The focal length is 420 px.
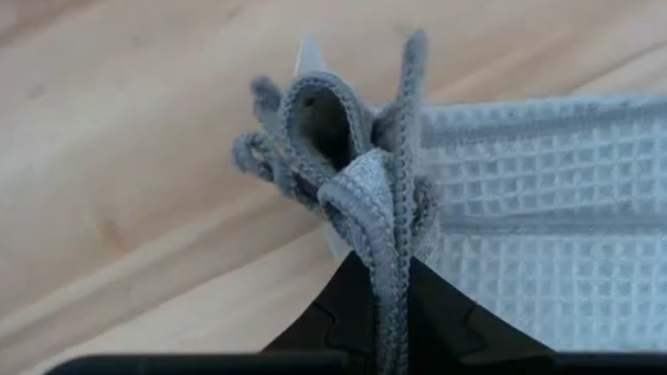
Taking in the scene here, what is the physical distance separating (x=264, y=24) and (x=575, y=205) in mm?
138

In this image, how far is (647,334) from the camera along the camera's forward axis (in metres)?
0.158

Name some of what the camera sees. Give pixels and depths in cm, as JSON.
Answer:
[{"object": "microfiber towel", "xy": [547, 225], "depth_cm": 15.6}, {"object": "table", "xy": [85, 173], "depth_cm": 16.1}]

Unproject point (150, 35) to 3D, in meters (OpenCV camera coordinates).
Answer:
(-0.069, -0.057, 0.159)

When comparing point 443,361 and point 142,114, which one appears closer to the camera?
point 443,361

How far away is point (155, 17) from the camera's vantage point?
0.520ft

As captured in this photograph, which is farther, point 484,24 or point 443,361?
point 484,24

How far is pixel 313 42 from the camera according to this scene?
0.161 m

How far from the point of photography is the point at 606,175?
0.155m

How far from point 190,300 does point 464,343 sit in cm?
13.2

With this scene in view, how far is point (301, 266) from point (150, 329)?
0.216 feet

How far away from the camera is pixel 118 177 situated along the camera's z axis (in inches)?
6.36

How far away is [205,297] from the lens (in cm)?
16.6

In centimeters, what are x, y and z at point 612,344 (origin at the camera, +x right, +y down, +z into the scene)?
(11.2, 6.3, 16.0)

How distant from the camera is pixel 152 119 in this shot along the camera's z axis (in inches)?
6.33

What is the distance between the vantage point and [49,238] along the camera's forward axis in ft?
0.532

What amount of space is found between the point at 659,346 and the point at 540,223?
0.072m
